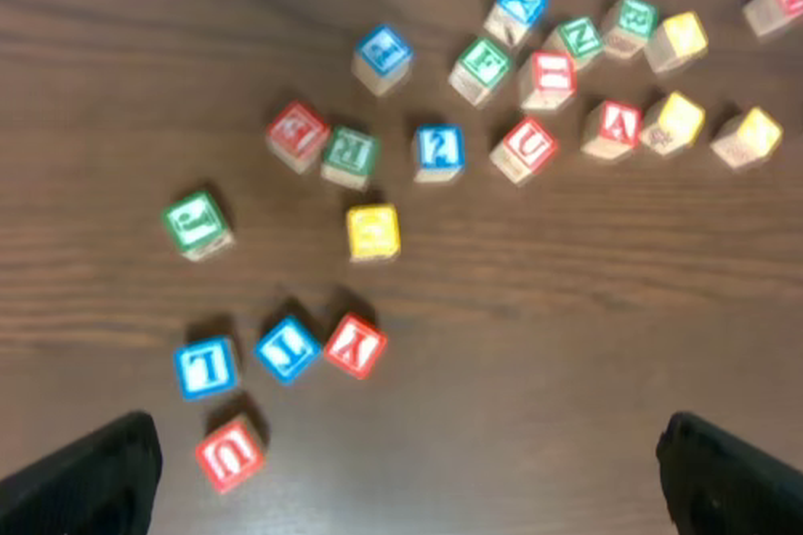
Turn this picture upside down. Is the blue-lettered block at (205, 369) then on the right or left of the blue-framed cube at (438, 138)?

right

To avoid crossing, the arm entering from the image's left edge should take which object, the yellow cube at (374, 234) or the blue-lettered block at (205, 369)?

the blue-lettered block

